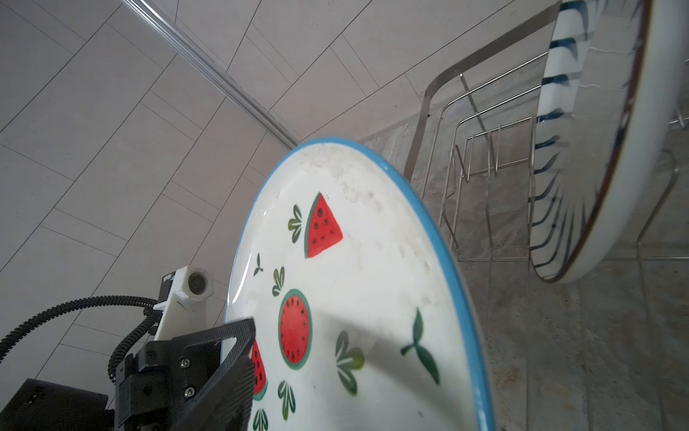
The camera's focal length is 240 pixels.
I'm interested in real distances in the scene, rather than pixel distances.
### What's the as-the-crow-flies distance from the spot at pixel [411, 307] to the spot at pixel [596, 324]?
Best guess: 20.7 centimetres.

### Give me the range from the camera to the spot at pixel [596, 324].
About 18.3 centimetres from the camera.

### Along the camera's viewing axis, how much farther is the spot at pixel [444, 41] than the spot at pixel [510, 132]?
Looks like 8.0 centimetres.

